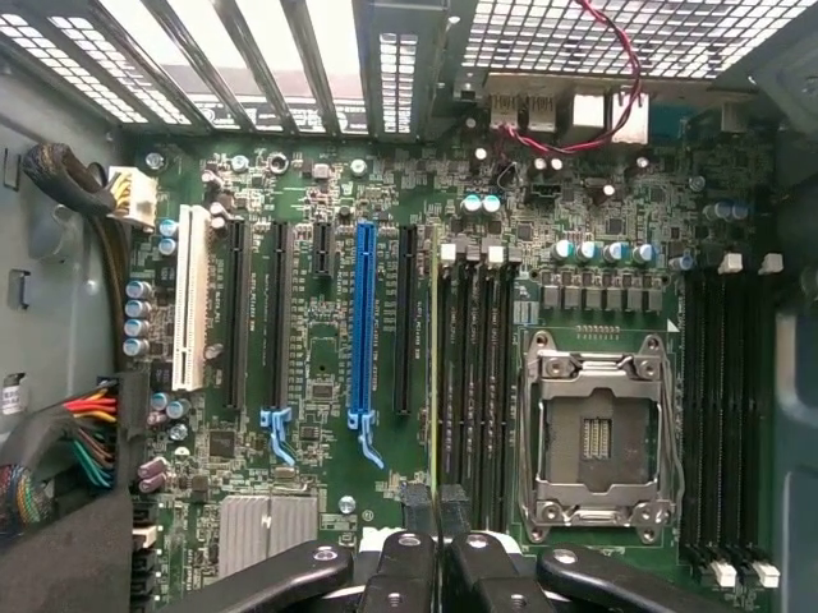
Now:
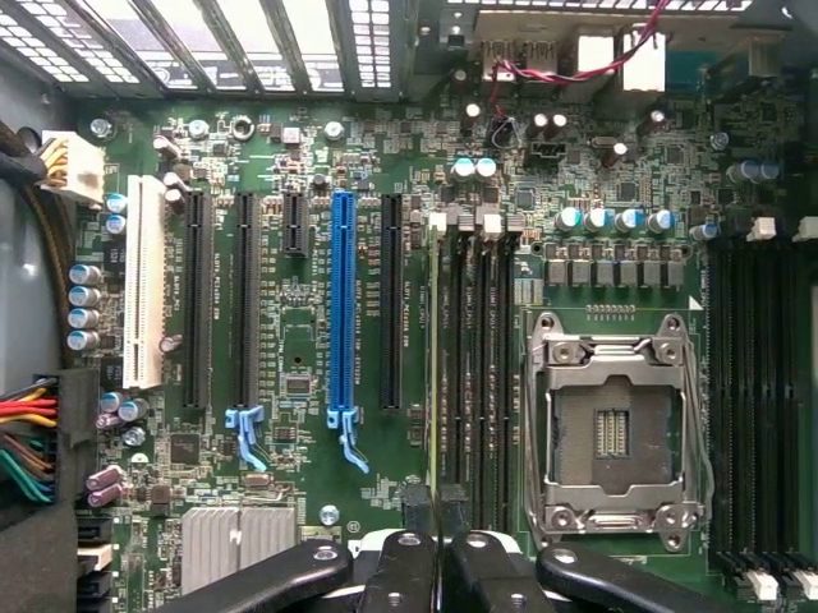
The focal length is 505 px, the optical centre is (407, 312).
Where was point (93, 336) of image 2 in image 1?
[145, 343]
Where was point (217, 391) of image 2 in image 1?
[252, 394]
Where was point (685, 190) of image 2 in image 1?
[666, 226]
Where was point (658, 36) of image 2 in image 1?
[643, 96]
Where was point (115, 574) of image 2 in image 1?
[159, 551]
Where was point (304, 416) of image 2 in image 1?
[327, 418]
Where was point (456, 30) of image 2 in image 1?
[468, 86]
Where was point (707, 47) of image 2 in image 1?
[686, 104]
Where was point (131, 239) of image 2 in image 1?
[181, 260]
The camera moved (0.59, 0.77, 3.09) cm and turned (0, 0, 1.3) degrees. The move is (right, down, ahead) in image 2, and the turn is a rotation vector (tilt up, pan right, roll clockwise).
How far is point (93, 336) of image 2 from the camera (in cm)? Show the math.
Same point in image 1: (145, 343)
Lens distortion: small
With the camera's turn undone = (145, 343) rotated by (0, 0, -1.3) degrees = (146, 349)
Shift in x = 146 - 93 = 53 px
Pixels from centre = 146 - 407 = -261 px
Depth = (focal length * move right - pixels from centre * move ahead) / shift = (505 * 0.59 - (-261) * 3.09) / 53 = (297.95 - (-806.49)) / 53 = 1104.44 / 53 = 20.8 cm
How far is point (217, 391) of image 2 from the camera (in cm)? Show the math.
Same point in image 1: (252, 394)
Lens distortion: small
With the camera's turn undone = (252, 394) rotated by (0, 0, -1.3) degrees = (254, 397)
Shift in x = 254 - 217 = 37 px
Pixels from centre = 254 - 407 = -153 px
Depth = (focal length * move right - pixels from centre * move ahead) / shift = (505 * 0.59 - (-153) * 3.09) / 37 = (297.95 - (-472.77)) / 37 = 770.72 / 37 = 20.8 cm
